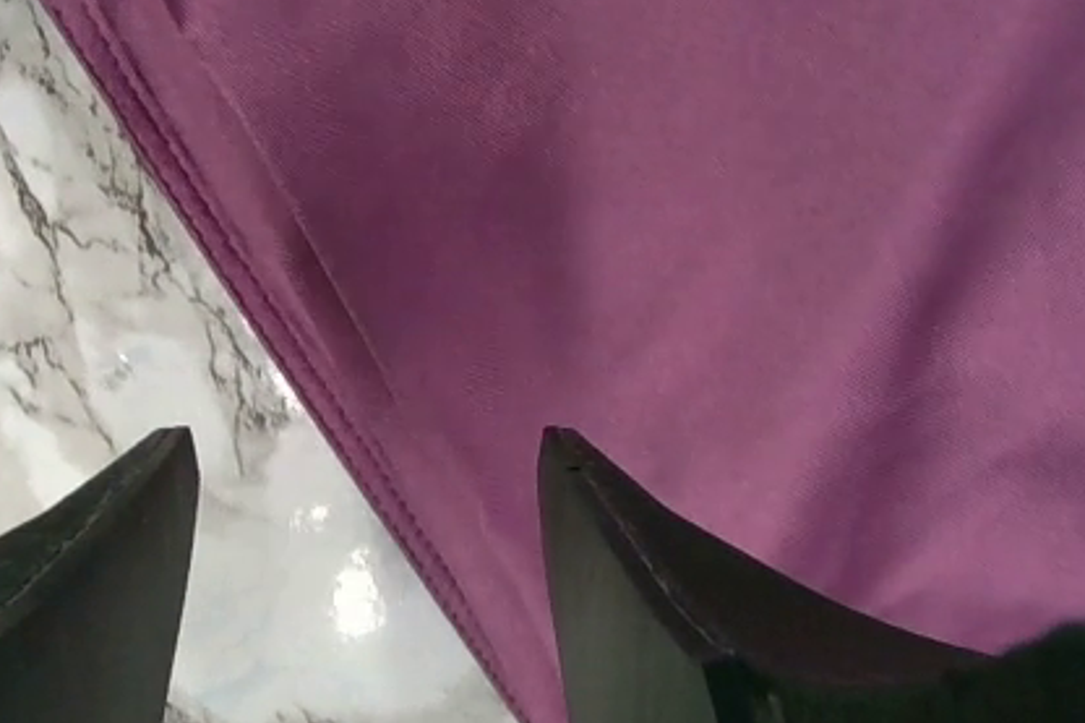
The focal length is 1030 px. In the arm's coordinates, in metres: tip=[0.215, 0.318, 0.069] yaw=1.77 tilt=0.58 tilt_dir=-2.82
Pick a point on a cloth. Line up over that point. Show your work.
Cloth: pixel (697, 76)
Spot straight below the gripper: (395, 343)
Gap right in the image ~ 0.054 m
Gap up in the image ~ 0.050 m
Image right, in the arm's axes = (cos(yaw), sin(yaw)) = (cos(1.77), sin(1.77)) = (-0.198, 0.980)
Image up, in the arm's axes = (-sin(yaw), cos(yaw)) = (-0.980, -0.198)
Move = gap right * image right + gap up * image up = 0.054 * (-0.198, 0.980) + 0.050 * (-0.980, -0.198) = (-0.060, 0.043) m
New position = tip + move = (0.215, 0.318) + (-0.060, 0.043) = (0.155, 0.361) m
Length of the move = sqrt((-0.060)**2 + 0.043**2) = 0.074 m
Already lined up (within 0.02 m)? 0.074 >= 0.02, so no
